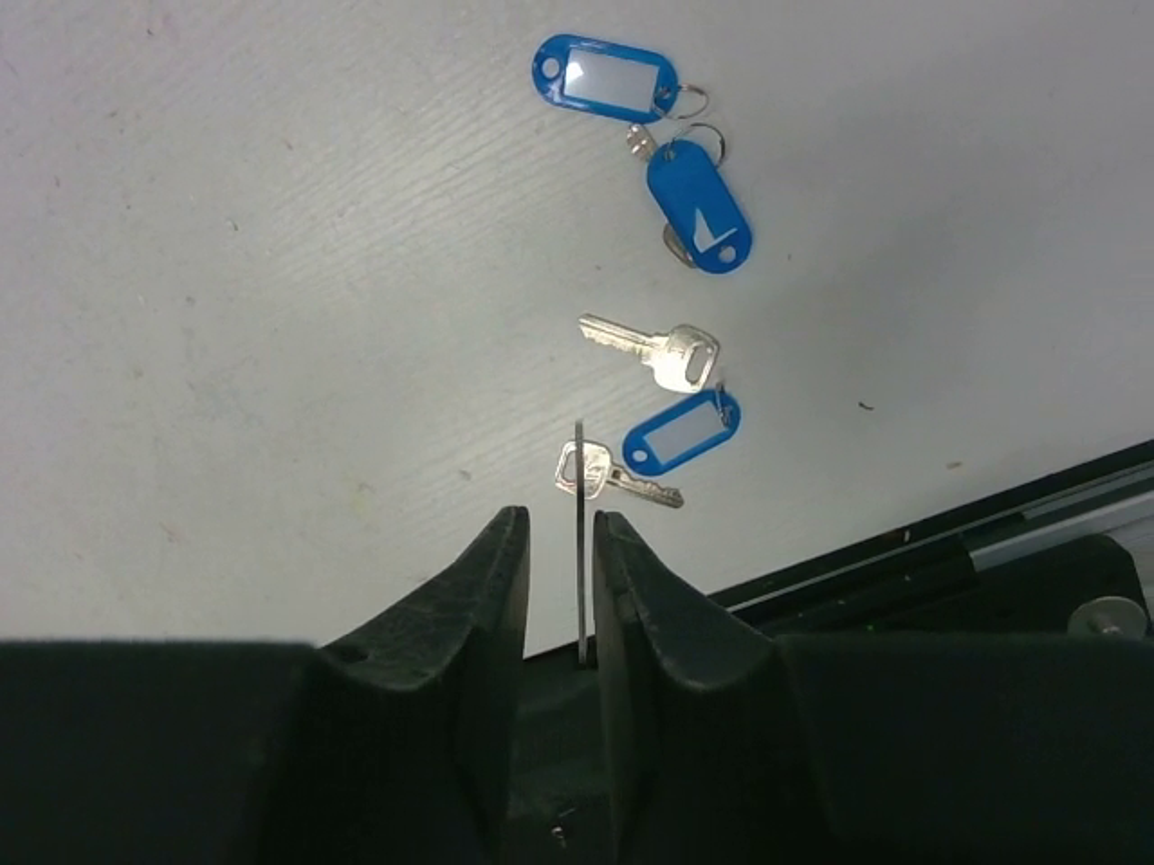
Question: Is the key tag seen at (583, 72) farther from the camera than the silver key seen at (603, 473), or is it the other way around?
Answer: the silver key

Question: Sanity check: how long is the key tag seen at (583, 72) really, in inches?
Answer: 2.3 inches

